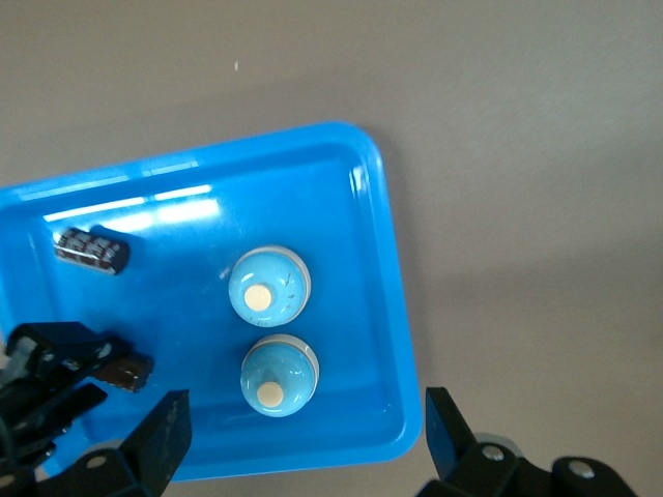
1. Would taping a card over the right half of the image leave the capacitor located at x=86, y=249 mostly uncovered?
yes
2. If only the left half of the picture were kept, would the capacitor be cropped out?
no
